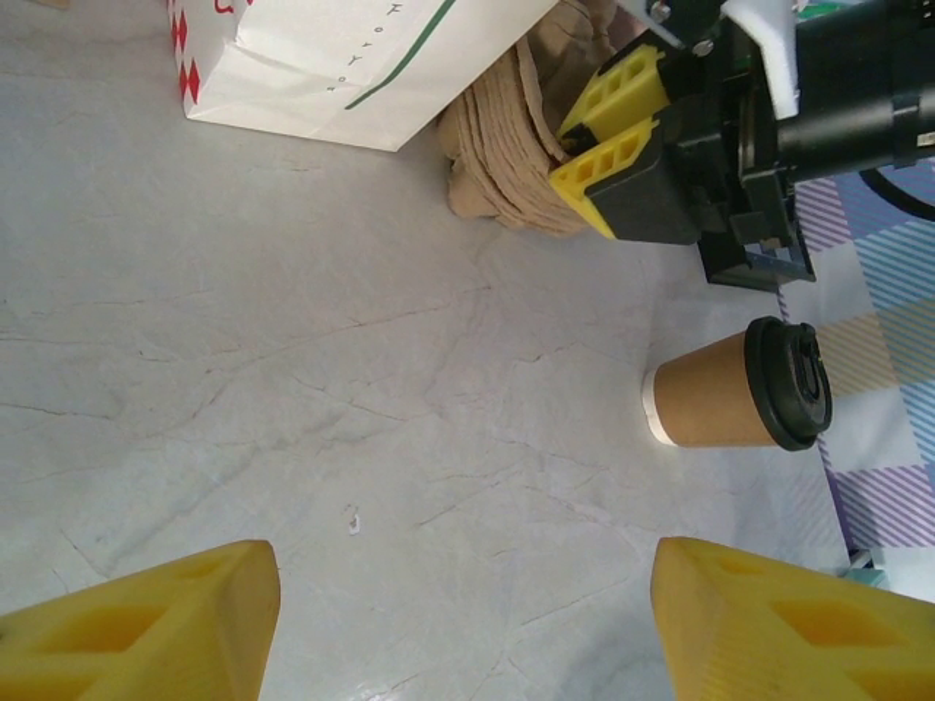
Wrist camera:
To make space for a caption beside the coffee seen at <738, 387>, away from the carriers seen at <504, 146>, should the image be padded on the right or left edge?
right
If you pull the coffee seen at <738, 387> toward the centre of the photo, on which side of it are you, left or right?
left
